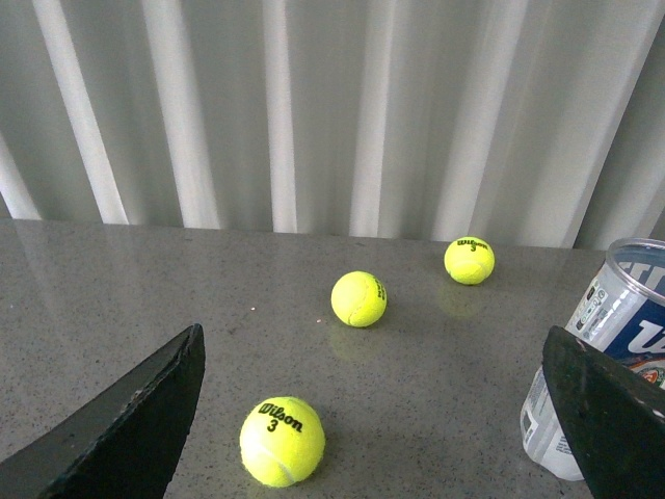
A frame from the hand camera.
Query: What about the tennis ball at x=283, y=439, within 0.58 m of the jaw tips?
A: Yes
B: No
Result: A
Query: Which side would I find the can on relative to my fingers, left or right?
A: left
B: right
Result: B
Query: Determine if the end effector, advanced 0.22 m along its pointing direction, would still be short of the can.
A: Yes
B: No
Result: B
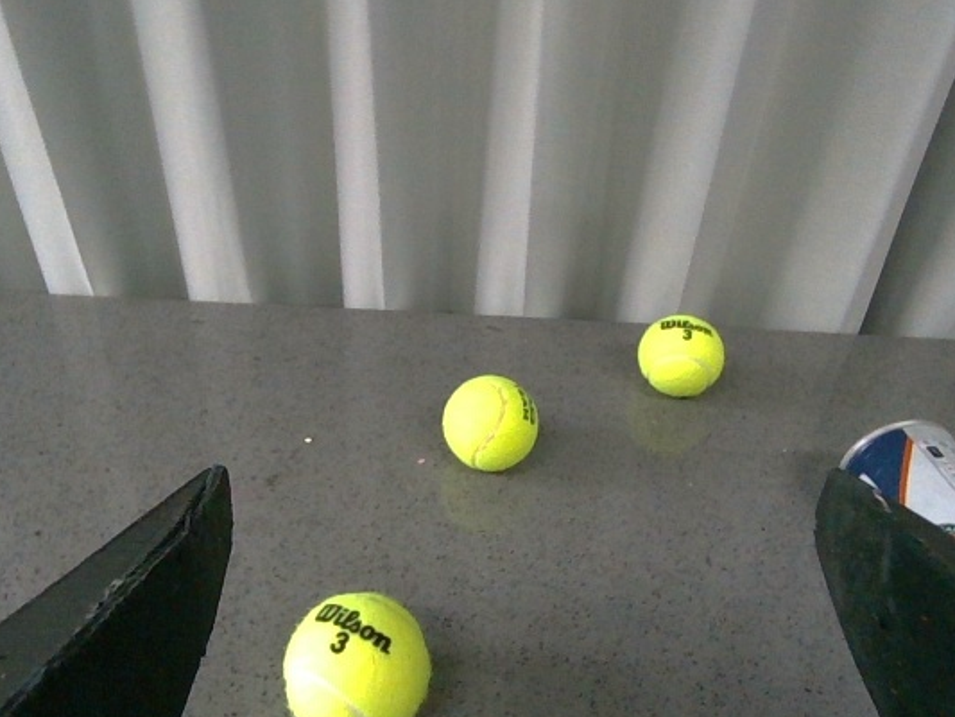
Query: What about the can, within 0.2 m of the jaw tips?
A: No
B: Yes
Result: A
Query: Which side would I find the tennis ball at x=355, y=667 on relative to my fingers, left or right?
A: left
B: right
Result: A
Query: Determine if the end effector, advanced 0.08 m along its pointing direction, would still be short of the tennis ball at x=355, y=667.
A: No
B: Yes
Result: B
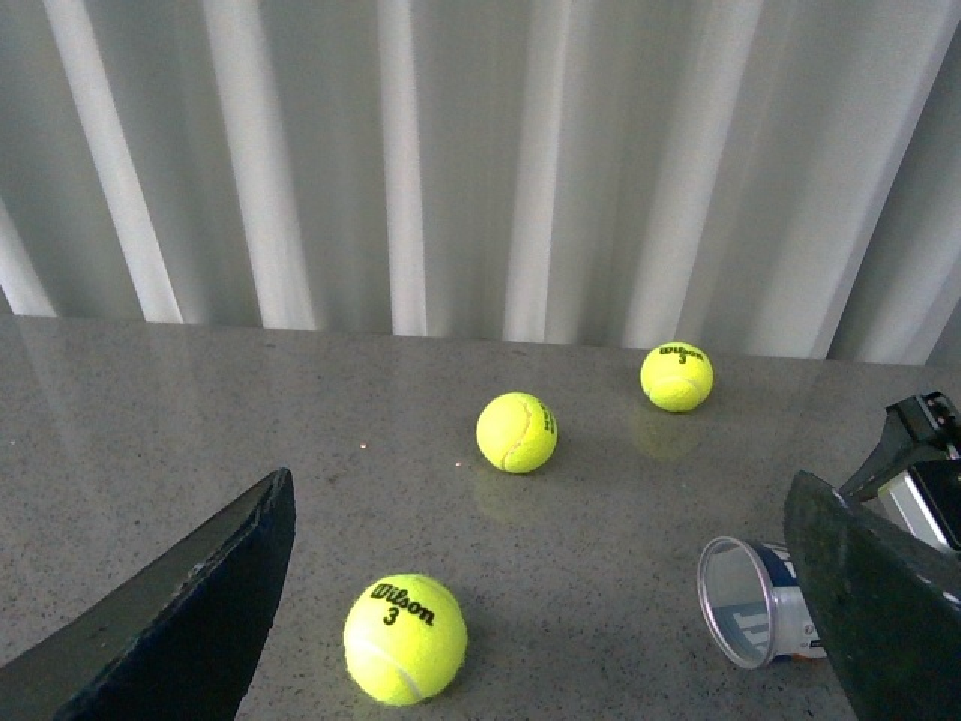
Query: What about the can, within 0.6 m of the jaw tips?
A: Yes
B: No
Result: A
Query: Which side would I find the tennis ball at x=406, y=631 on relative to my fingers, left or right?
A: left
B: right
Result: A
Query: Determine if the end effector, advanced 0.3 m along its pointing direction, would still be short of the tennis ball at x=406, y=631.
A: No
B: Yes
Result: A
